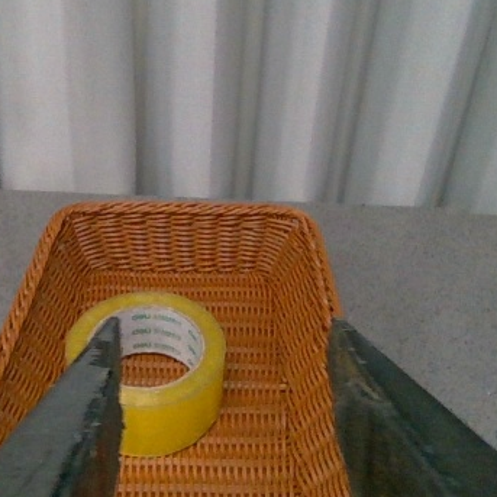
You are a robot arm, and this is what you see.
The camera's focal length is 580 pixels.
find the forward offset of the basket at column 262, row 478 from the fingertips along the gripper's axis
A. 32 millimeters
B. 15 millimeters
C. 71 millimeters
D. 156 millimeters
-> D
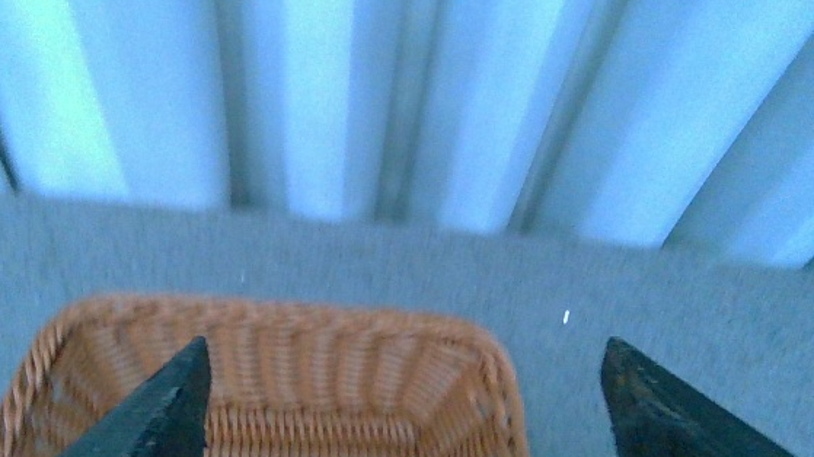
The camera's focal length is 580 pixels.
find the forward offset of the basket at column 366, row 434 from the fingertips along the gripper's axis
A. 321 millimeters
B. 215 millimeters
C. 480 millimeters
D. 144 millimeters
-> D
